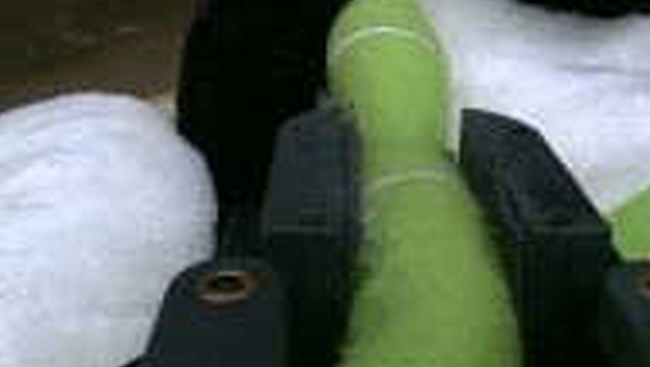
Query: i need the depth for point (570, 327)
[centimeters]
Result: approx. 7.7 cm
Query: Pick the nearer of point (563, 90) and the green bamboo stalk @ (406, 239).
Result: the green bamboo stalk @ (406, 239)
Query: What's the depth of point (83, 90) in this frame (centimeters)?
Result: approx. 26.5 cm
Query: In this picture, how far from the camera is point (529, 300) (centimeters)?
Result: approx. 7.6 cm
Query: How far off is point (454, 321) from whoever took this picture (centimeters)?
Result: approx. 7.3 cm
